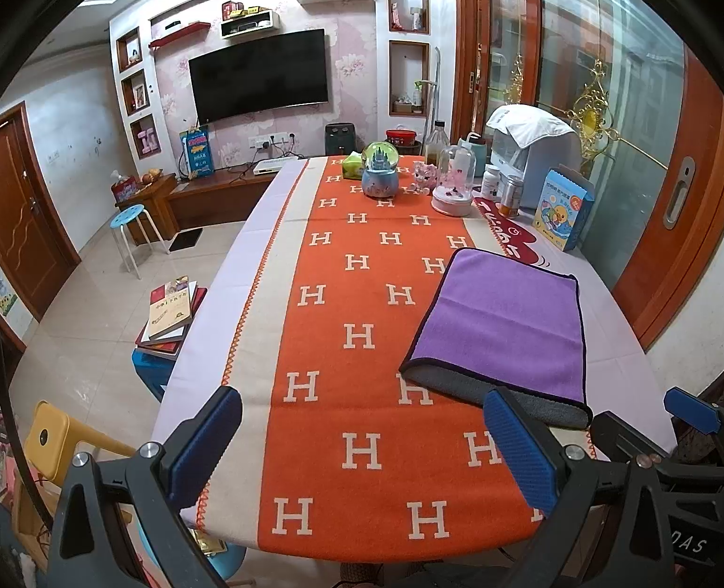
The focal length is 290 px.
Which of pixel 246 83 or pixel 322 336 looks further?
pixel 246 83

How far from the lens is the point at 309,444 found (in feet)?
1.024

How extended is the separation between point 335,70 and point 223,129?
1056 mm

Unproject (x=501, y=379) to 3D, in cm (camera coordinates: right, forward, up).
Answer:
(19.7, 36.1, -11.8)

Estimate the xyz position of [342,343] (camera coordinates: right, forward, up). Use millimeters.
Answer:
(-28, 422, -73)

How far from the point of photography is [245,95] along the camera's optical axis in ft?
5.721

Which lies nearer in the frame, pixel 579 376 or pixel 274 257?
pixel 579 376

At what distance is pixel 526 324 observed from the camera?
0.431 meters

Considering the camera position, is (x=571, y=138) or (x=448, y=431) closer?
(x=448, y=431)

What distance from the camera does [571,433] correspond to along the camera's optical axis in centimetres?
29.2

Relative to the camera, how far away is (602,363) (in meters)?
0.369

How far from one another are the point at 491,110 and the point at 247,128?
1.859 metres

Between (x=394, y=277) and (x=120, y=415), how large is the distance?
60.73 inches

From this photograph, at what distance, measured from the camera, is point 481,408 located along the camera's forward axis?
0.338m

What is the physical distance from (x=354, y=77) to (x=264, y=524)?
243.7cm

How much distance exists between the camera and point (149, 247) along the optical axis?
205.6 centimetres

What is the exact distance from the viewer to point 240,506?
247mm

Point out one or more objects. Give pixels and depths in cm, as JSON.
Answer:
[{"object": "purple towel", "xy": [503, 318], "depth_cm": 44.2}, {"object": "snow globe", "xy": [380, 177], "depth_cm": 71.7}, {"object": "blue box", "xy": [564, 214], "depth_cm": 56.1}, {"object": "pink dome", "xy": [451, 196], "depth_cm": 67.7}]
